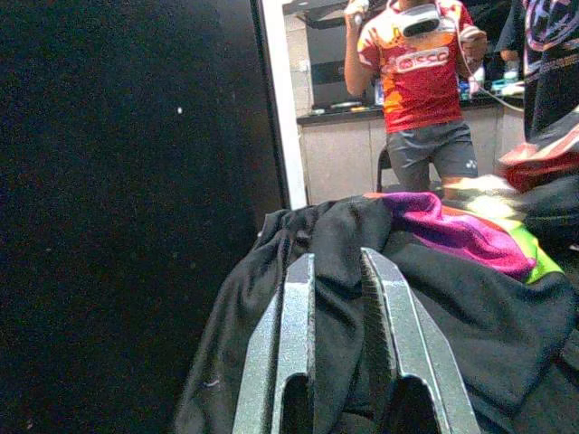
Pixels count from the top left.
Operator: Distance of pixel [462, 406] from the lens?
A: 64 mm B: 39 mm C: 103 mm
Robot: A
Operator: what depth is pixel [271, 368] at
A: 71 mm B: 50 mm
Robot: A
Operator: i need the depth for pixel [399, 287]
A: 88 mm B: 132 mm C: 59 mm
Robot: A
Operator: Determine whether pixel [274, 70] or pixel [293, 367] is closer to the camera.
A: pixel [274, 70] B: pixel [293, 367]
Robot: B
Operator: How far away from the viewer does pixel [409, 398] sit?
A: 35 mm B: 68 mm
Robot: B
